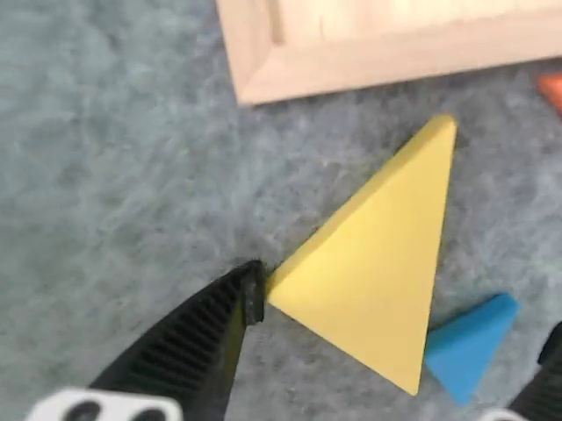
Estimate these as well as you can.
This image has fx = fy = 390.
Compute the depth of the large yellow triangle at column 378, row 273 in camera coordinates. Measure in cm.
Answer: 11.0 cm
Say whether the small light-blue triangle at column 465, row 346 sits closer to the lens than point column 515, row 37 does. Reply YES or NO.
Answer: NO
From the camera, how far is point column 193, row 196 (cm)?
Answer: 10.6 cm
